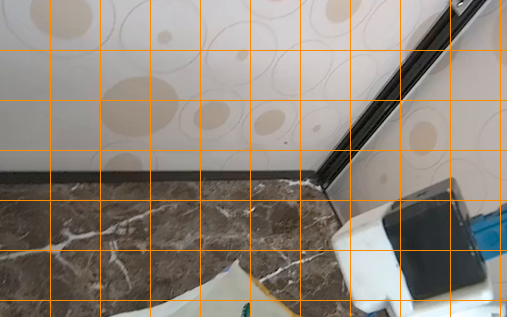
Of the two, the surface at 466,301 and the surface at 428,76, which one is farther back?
The surface at 428,76.
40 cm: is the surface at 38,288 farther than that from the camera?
Yes.
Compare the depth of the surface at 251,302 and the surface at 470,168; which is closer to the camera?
The surface at 251,302.
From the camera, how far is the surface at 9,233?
54.0 cm.
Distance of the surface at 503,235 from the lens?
12.4 cm.
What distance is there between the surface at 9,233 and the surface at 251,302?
36.9 cm.
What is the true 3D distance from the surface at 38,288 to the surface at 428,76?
67.4 cm.
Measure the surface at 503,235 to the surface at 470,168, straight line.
62.6 cm.
